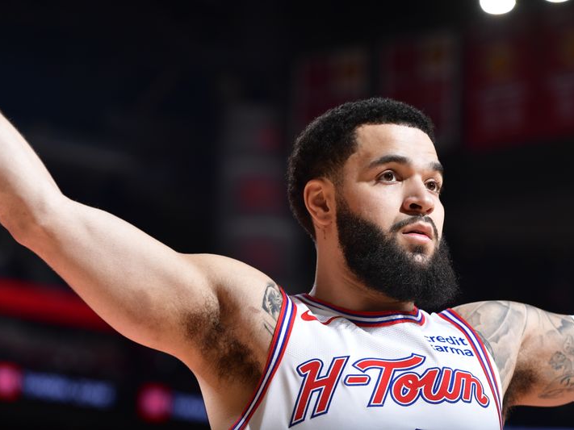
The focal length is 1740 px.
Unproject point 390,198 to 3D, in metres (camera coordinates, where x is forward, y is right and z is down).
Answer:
(5.29, 0.31, -0.05)

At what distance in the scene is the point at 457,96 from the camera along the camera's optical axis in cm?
1728

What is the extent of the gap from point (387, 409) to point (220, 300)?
549mm

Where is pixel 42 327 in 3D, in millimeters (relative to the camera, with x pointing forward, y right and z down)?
(18477, -2594, 1190)

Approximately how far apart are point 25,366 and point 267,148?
5134mm

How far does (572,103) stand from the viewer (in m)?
15.6

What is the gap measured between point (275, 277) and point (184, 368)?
2.30 meters

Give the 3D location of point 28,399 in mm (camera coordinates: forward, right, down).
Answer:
(17383, -2577, 1844)

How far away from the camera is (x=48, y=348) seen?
18.4 m

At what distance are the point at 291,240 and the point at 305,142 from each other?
15393 mm

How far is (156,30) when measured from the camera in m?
21.3

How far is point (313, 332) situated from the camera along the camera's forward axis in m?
4.98

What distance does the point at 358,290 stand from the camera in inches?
215

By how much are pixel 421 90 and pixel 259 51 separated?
4638 mm

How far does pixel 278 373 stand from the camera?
4.79 metres

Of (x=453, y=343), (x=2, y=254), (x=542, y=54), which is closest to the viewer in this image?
(x=453, y=343)

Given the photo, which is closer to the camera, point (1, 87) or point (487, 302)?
point (487, 302)

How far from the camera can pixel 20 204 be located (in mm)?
4197

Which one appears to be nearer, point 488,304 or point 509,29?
point 488,304

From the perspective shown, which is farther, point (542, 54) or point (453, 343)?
point (542, 54)

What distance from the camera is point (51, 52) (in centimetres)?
2170

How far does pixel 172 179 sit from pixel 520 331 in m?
18.1

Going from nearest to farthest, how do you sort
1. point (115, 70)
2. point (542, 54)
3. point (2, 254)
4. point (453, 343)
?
point (453, 343), point (542, 54), point (2, 254), point (115, 70)
